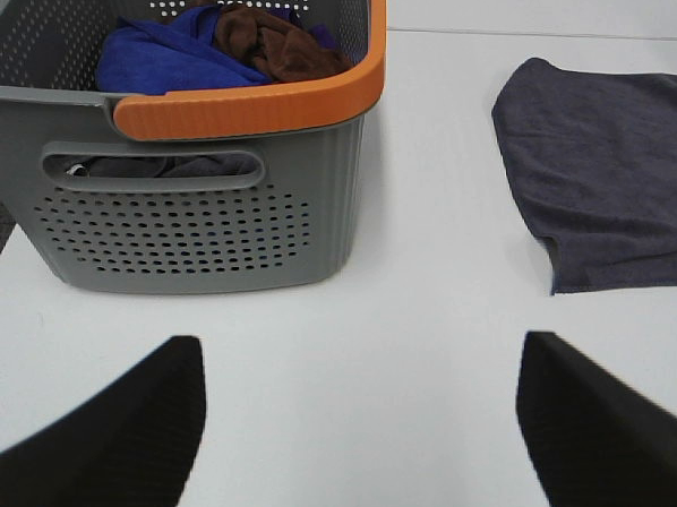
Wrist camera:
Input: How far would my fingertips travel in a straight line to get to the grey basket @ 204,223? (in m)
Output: Roughly 0.259 meters
